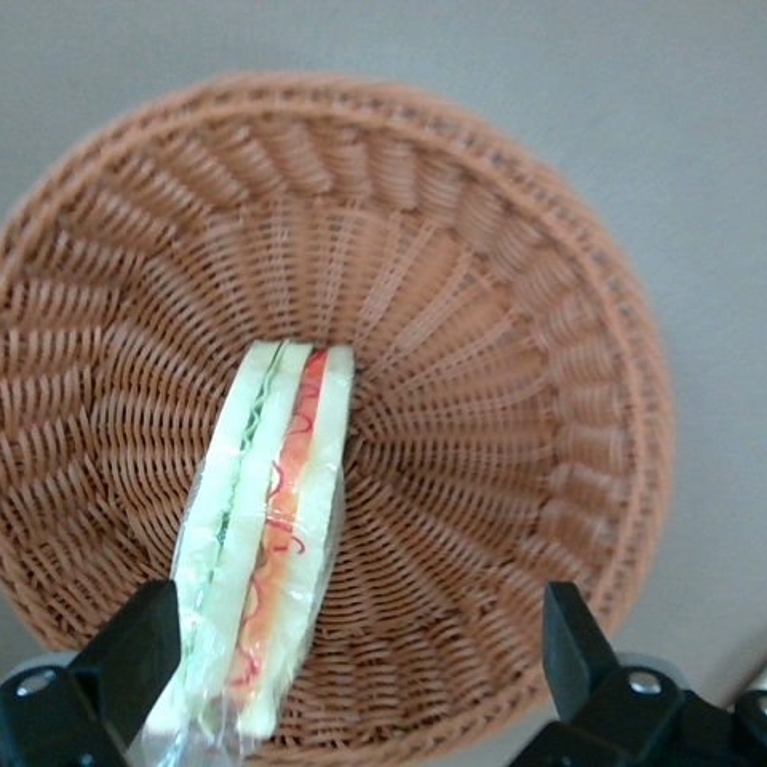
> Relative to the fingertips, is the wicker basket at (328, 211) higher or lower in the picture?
higher
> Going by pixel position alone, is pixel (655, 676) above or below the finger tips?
below
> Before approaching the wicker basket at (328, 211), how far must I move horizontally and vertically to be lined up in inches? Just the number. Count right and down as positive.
-0.9, -4.4
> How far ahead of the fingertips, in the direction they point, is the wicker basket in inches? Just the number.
5.1
